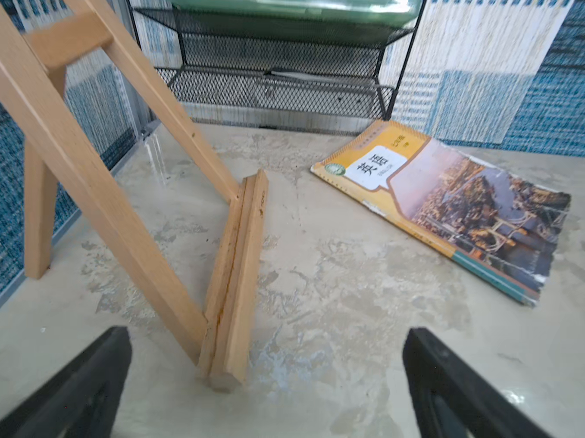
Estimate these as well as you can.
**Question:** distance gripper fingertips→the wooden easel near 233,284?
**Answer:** 13.0 cm

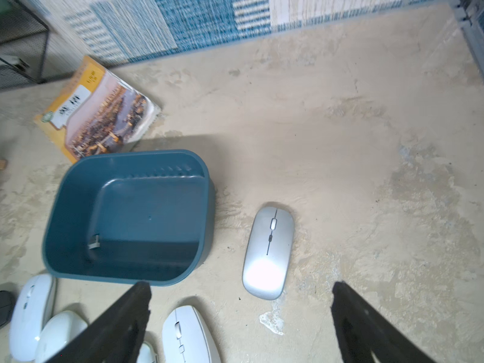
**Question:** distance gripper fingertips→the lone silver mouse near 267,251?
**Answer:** 18.1 cm

